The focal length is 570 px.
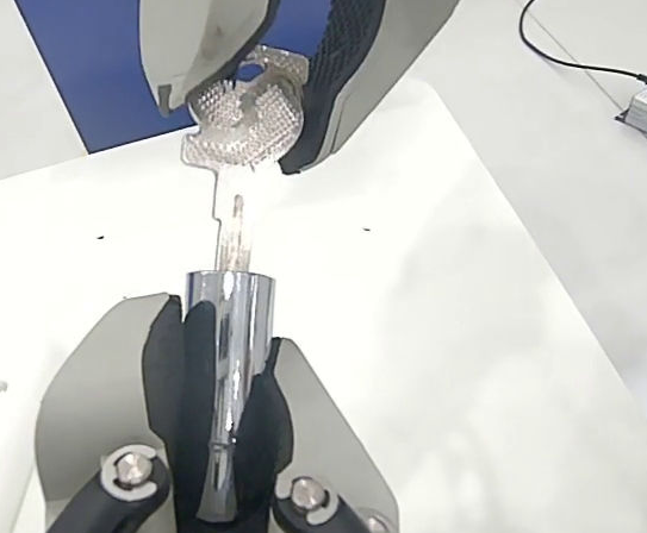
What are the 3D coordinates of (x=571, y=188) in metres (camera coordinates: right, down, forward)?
(0.556, -0.171, 1.430)

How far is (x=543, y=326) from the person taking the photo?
0.435 metres

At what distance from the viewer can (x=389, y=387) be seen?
0.410 m

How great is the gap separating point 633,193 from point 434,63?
2.331 feet

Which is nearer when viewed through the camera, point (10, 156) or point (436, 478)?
point (436, 478)

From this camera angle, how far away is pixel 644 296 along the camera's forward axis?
1.209 meters

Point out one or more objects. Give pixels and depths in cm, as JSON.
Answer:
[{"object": "lock", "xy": [229, 380], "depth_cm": 10.7}]

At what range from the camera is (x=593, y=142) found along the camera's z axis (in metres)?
1.530

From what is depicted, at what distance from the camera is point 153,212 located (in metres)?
0.563

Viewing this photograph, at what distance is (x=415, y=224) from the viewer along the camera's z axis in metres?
0.516

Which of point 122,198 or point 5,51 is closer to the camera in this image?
point 122,198

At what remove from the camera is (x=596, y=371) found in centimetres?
40.6

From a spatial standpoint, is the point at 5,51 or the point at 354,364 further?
the point at 5,51

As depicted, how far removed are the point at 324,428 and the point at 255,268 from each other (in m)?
0.407

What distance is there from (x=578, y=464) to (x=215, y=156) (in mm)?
335

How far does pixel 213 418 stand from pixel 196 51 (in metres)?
0.064

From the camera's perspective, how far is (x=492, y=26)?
76.02 inches

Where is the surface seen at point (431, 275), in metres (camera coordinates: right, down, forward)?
(0.085, 0.008, 0.476)
